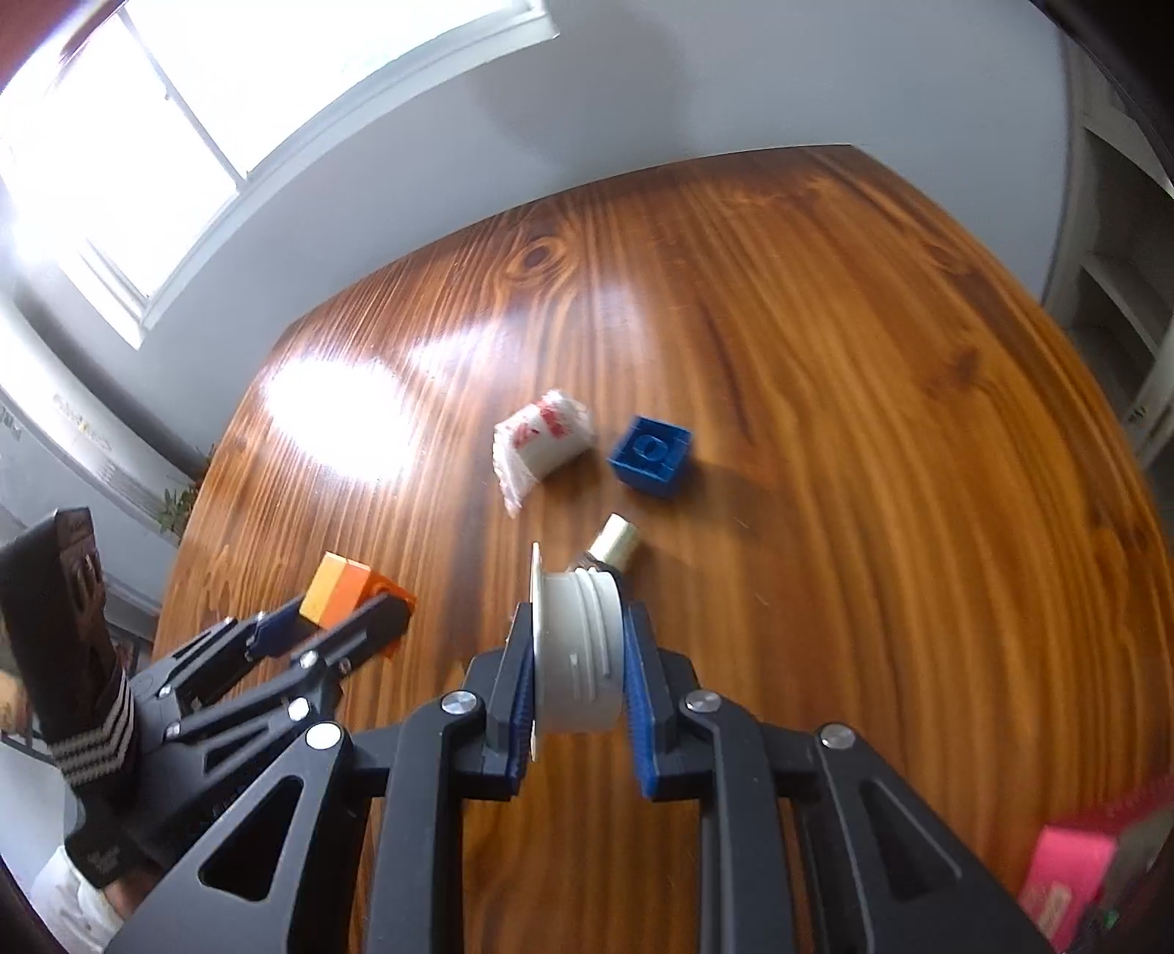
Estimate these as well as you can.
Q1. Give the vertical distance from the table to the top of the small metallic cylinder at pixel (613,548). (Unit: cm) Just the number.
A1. 2.0

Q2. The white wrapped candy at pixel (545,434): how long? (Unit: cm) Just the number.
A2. 6.2

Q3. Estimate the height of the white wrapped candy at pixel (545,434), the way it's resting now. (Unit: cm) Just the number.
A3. 3.8

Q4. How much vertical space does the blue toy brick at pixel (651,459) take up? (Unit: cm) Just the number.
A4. 2.3

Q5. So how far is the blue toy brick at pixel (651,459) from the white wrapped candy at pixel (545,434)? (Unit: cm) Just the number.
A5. 5.8

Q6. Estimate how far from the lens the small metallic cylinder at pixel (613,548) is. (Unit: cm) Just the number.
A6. 20.7

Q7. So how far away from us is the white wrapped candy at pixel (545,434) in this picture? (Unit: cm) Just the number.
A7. 23.7

